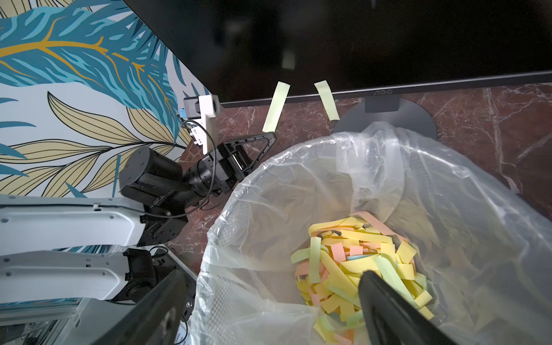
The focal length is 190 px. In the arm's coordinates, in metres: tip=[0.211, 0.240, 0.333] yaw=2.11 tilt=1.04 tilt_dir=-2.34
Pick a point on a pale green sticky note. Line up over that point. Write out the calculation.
Pale green sticky note: at (315, 240)
Going straight down, the gripper lands at: (337, 287)
Gap right in the picture ≈ -0.024 m
Gap up in the picture ≈ 0.063 m
Picture right, in the arm's axes = (cos(yaw), sin(yaw)) = (cos(2.11), sin(2.11)) = (-0.513, 0.858)
Picture up, in the arm's axes = (-sin(yaw), cos(yaw)) = (-0.858, -0.513)
Move = gap right × picture right + gap up × picture up = -0.024 × (-0.513, 0.858) + 0.063 × (-0.858, -0.513) = (-0.042, -0.053) m
Goal = tip + move = (0.211, 0.240) + (-0.042, -0.053) = (0.169, 0.187) m
Length of the move = √((-0.042)² + (-0.053)²) = 0.068 m
Lined up before moving (within 0.02 m)? 0.068 ≥ 0.02, so no
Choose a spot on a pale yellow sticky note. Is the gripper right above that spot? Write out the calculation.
Pale yellow sticky note: at (323, 88)
Going straight down, the gripper lands at: (337, 287)
Gap right in the picture ≈ 0.032 m (measured parallel to the ground, though from here the point appears left of the landing spot)
Gap up in the picture ≈ 0.246 m
Picture right, in the arm's axes = (cos(yaw), sin(yaw)) = (cos(2.11), sin(2.11)) = (-0.513, 0.858)
Picture up, in the arm's axes = (-sin(yaw), cos(yaw)) = (-0.858, -0.513)
Move = gap right × picture right + gap up × picture up = 0.032 × (-0.513, 0.858) + 0.246 × (-0.858, -0.513) = (-0.227, -0.099) m
Goal = tip + move = (0.211, 0.240) + (-0.227, -0.099) = (-0.016, 0.141) m
Length of the move = √((-0.227)² + (-0.099)²) = 0.248 m
Lined up (within 0.02 m)? 0.248 ≥ 0.02, so no
